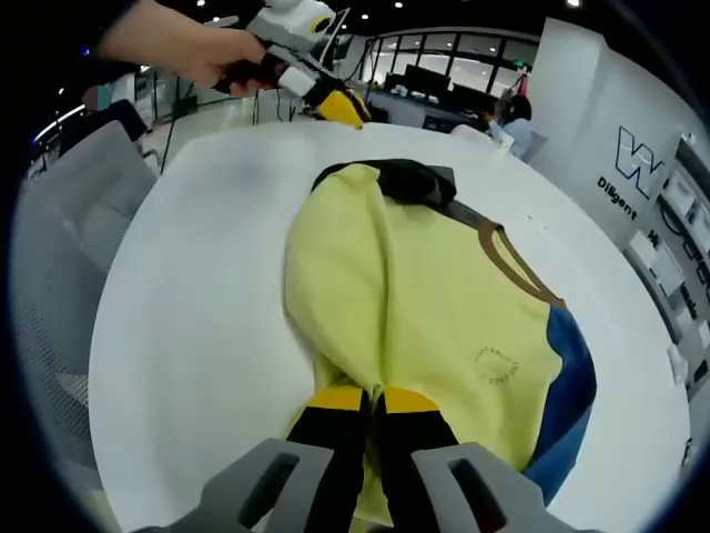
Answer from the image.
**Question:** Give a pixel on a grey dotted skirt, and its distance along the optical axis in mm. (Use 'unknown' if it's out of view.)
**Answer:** unknown

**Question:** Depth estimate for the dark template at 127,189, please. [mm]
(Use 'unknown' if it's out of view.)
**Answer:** unknown

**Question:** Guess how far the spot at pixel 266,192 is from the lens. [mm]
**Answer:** 239

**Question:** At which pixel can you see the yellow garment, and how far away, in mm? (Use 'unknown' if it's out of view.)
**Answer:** 422,322, 136 mm

